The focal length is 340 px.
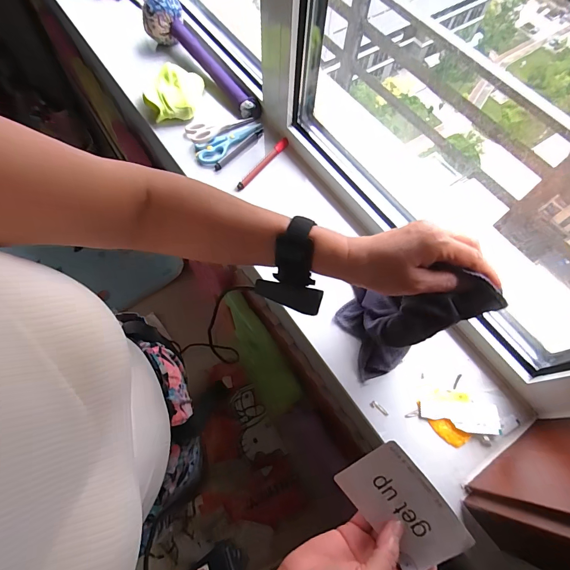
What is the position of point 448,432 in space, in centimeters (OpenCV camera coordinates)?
(20.3, 18.3, 42.2)

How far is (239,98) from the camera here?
2.022 feet

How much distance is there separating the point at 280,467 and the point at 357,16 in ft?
5.45

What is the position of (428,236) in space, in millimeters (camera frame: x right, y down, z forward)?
(129, -44, 307)

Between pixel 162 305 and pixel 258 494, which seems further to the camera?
pixel 162 305

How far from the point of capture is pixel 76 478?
19.7 centimetres

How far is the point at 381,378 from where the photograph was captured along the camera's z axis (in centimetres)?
44.8

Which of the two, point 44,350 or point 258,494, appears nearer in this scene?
point 44,350

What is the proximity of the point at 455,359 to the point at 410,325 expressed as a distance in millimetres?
148

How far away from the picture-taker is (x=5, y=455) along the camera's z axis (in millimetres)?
161

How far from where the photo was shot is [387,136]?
765mm

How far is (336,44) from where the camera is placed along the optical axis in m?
1.33

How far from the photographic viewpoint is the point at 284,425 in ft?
4.24

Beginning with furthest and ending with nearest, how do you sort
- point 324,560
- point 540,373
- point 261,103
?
point 261,103, point 540,373, point 324,560

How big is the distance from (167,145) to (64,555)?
0.59m

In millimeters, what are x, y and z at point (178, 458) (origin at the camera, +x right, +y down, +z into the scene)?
(-127, 207, 406)

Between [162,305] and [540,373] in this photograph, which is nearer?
[540,373]

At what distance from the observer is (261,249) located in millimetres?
343

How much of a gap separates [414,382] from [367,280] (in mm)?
203

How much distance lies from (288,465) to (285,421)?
0.493 feet

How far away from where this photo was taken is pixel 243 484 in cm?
123.2

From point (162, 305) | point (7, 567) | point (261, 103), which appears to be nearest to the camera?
point (7, 567)

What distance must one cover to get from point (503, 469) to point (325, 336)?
0.832 feet
